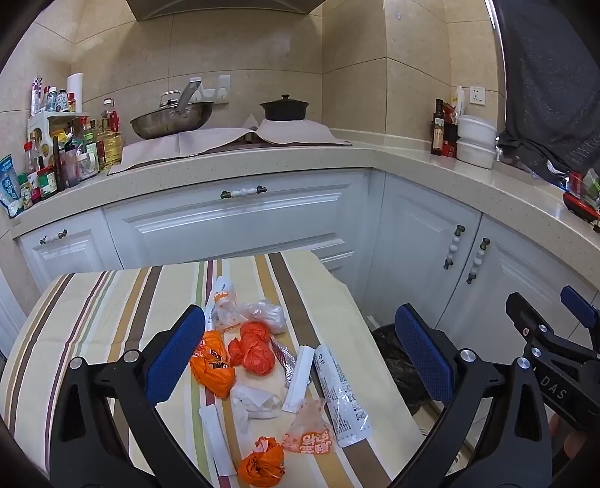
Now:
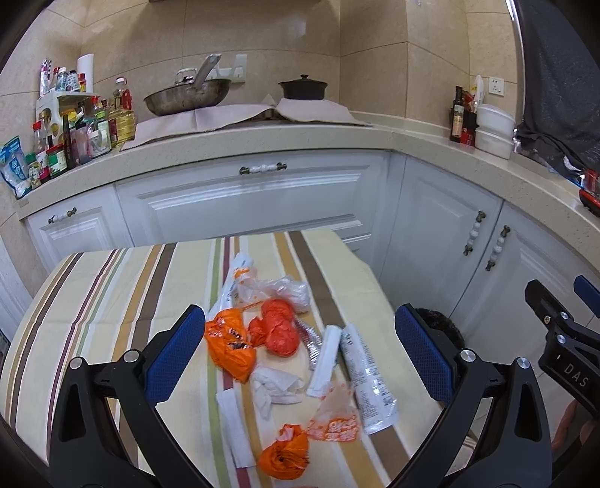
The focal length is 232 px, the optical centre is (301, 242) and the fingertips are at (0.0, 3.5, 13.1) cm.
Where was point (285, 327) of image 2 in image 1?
[260, 347]
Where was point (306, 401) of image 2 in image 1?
[282, 416]
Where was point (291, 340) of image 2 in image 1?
[266, 360]
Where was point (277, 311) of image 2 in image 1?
[253, 333]
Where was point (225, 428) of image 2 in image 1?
[207, 441]
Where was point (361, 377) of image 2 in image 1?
[333, 393]
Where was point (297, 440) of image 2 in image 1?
[272, 451]
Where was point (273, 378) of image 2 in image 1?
[249, 395]
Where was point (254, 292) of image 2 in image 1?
[233, 315]
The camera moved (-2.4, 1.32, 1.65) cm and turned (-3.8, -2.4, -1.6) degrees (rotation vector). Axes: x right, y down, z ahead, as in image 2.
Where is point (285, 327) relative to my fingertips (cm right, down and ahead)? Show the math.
In image 1: (260, 347)
Lens distortion: too large to triangulate
Depth ≈ 25.6 cm
Right of the camera ≈ -1.8 cm
Down from the camera ≈ 9.8 cm
Offset = (right, down, depth) − fingertips = (-1.8, 9.8, 25.6) − (0.0, 3.5, 13.1) = (-1.8, 6.3, 12.5) cm
Between the fingers? no
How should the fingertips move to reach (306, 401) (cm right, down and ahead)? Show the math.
In image 1: (282, 416)
Lens distortion: too large to triangulate
Depth ≈ 21.0 cm
Right of the camera ≈ 0.6 cm
Down from the camera ≈ 17.4 cm
Offset = (right, down, depth) − fingertips = (0.6, 17.4, 21.0) − (0.0, 3.5, 13.1) = (0.6, 13.9, 7.9) cm
Between the fingers? no
